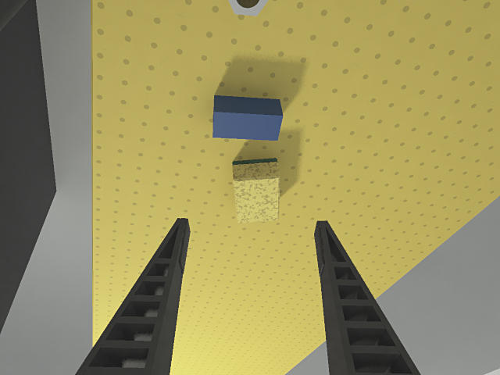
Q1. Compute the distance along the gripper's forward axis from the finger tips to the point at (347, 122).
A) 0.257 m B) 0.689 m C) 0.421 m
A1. A

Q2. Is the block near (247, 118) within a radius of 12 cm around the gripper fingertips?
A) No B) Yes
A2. A

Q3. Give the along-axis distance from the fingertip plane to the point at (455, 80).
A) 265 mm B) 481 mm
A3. A

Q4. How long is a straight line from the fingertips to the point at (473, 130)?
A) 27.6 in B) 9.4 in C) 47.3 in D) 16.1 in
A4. D

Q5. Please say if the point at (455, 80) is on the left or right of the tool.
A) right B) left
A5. A

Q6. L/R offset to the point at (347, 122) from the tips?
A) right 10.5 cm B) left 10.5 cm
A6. A

